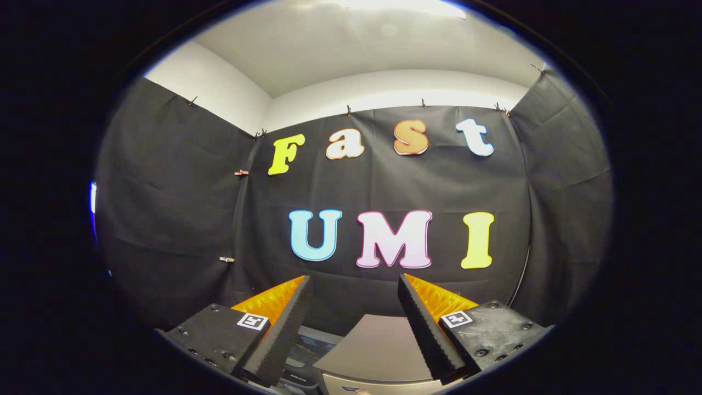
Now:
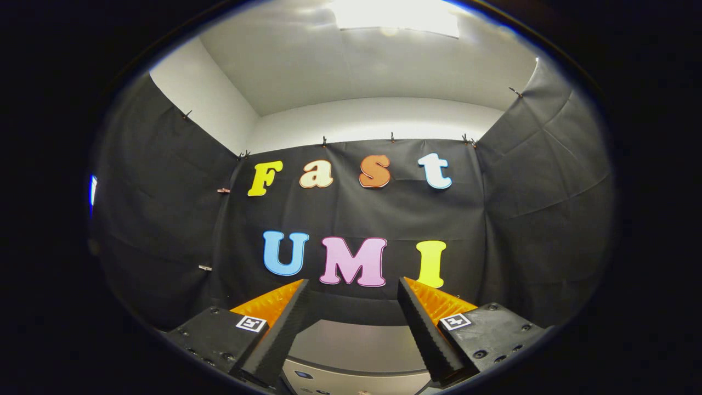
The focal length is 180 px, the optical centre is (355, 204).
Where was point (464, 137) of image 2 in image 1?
[496, 106]
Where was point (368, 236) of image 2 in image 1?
[411, 209]
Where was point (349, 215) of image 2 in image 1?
[387, 186]
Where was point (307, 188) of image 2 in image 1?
[336, 159]
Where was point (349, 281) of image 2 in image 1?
[390, 263]
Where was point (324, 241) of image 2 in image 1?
[360, 218]
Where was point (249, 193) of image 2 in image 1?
[269, 172]
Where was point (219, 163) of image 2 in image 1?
[233, 145]
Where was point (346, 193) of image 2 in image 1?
[380, 162]
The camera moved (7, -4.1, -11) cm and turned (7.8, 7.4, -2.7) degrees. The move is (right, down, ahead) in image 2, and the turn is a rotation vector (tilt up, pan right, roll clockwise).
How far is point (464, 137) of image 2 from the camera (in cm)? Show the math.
Match in image 1: (496, 106)
Lens distortion: too large to triangulate
Estimated depth ≈ 98.1 cm
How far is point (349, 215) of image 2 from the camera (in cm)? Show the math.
Match in image 1: (387, 186)
Lens distortion: small
Corrected for the turn = (387, 186) rotated by (-7.8, -7.4, 2.7) degrees = (364, 212)
Shift in x = 364 - 349 = 15 px
Pixels from centre = 364 - 355 = 9 px
Depth = (focal length * move right - pixels from centre * move ahead) / shift = (180 * 7 - 9 * (-11)) / 15 = (1260 - (-99)) / 15 = 1359 / 15 = 90.6 cm
